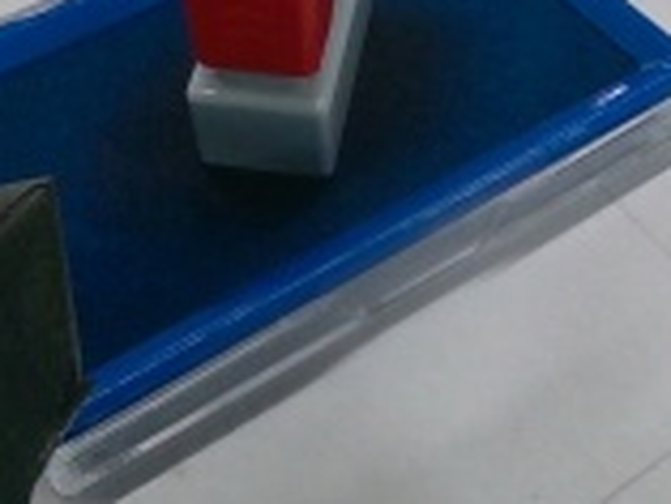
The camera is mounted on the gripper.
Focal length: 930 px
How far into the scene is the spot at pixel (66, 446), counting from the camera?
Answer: 136 mm.
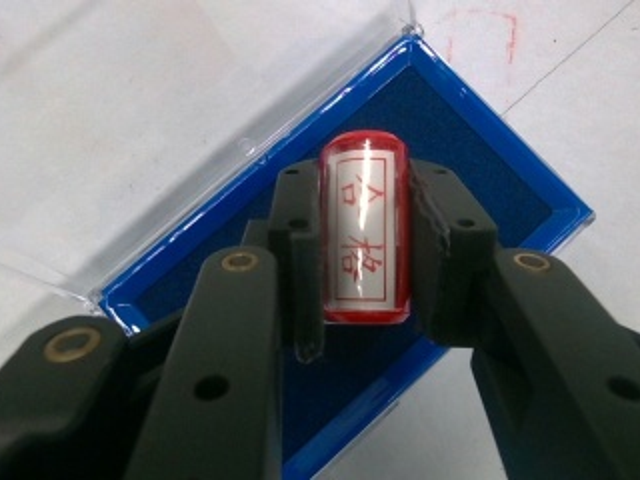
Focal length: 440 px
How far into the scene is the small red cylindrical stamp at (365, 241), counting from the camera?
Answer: 104 mm.
